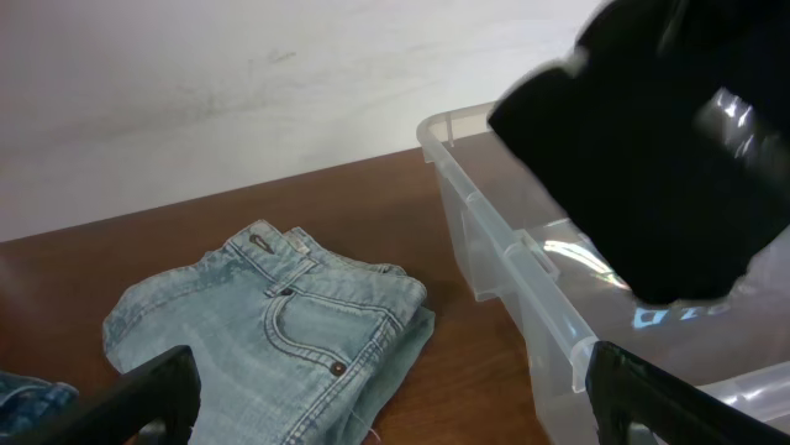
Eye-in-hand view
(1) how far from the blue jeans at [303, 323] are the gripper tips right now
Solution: about 0.220 m
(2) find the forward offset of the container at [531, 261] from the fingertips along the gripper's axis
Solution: about 0.089 m
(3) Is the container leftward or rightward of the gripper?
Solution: right
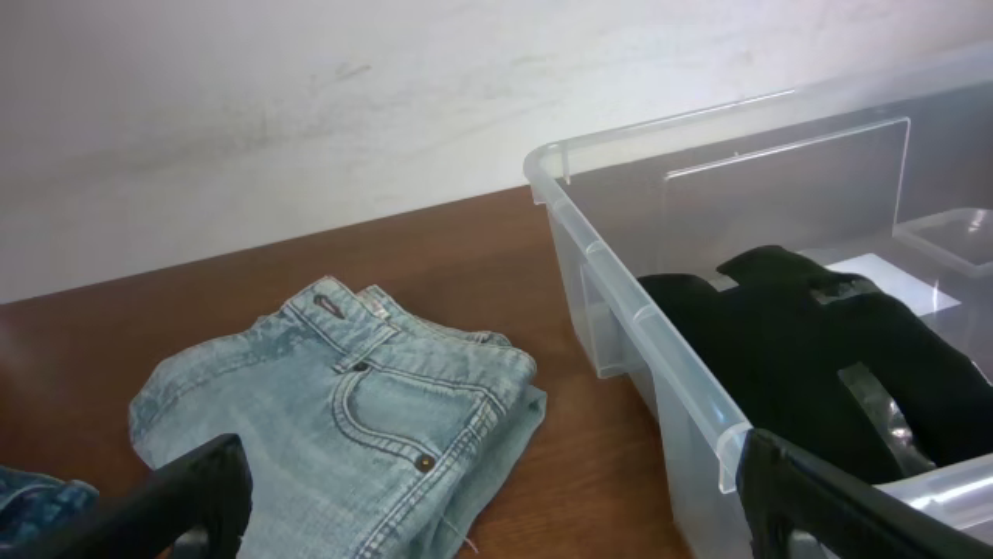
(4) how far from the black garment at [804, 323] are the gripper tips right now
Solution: about 0.225 m
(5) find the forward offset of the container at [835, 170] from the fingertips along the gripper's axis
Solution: about 0.307 m
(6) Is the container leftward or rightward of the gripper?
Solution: right
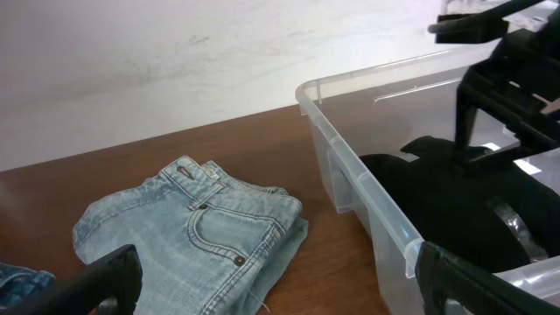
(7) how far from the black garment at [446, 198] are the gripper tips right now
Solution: about 0.209 m
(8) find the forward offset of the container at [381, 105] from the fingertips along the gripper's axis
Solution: about 0.284 m
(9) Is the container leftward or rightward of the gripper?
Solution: right
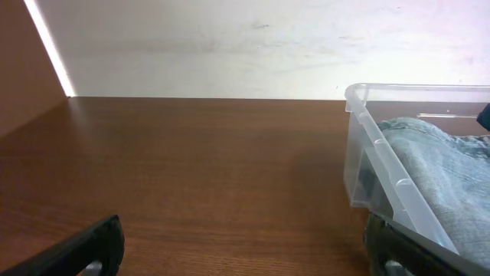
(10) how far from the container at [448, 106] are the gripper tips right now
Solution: about 0.354 m
